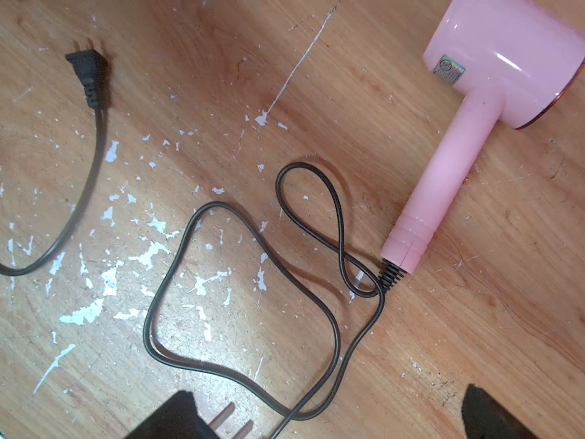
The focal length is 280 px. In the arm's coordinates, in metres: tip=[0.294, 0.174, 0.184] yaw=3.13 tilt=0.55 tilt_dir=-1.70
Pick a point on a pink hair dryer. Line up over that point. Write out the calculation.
Pink hair dryer: pixel (502, 49)
Where the gripper would land: (318, 318)
Offset right in the picture ≈ 0.143 m
Offset up in the picture ≈ 0.207 m
Picture right, in the arm's axes = (cos(yaw), sin(yaw)) = (cos(3.13), sin(3.13)) = (-1.000, 0.012)
Picture up, in the arm's axes = (-sin(yaw), cos(yaw)) = (-0.012, -1.000)
Move = offset right * picture right + offset up * picture up = 0.143 * (-1.000, 0.012) + 0.207 * (-0.012, -1.000) = (-0.145, -0.205) m
Target = tip + move = (0.294, 0.174) + (-0.145, -0.205) = (0.149, -0.031) m
Distance to move = sqrt((-0.145)^2 + (-0.205)^2) = 0.251 m
Lined up before the move (within 0.02 m)? 0.251 >= 0.02, so no
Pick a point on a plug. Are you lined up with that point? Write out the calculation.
Plug: pixel (89, 63)
Where the gripper would land: (318, 318)
Offset right in the picture ≈ -0.208 m
Offset up in the picture ≈ 0.212 m
Picture right, in the arm's axes = (cos(yaw), sin(yaw)) = (cos(3.13), sin(3.13)) = (-1.000, 0.012)
Picture up, in the arm's axes = (-sin(yaw), cos(yaw)) = (-0.012, -1.000)
Move = offset right * picture right + offset up * picture up = -0.208 * (-1.000, 0.012) + 0.212 * (-0.012, -1.000) = (0.205, -0.214) m
Target = tip + move = (0.294, 0.174) + (0.205, -0.214) = (0.499, -0.040) m
Distance to move = sqrt(0.205^2 + (-0.214)^2) = 0.296 m
Lined up (within 0.02 m)? 0.296 >= 0.02, so no
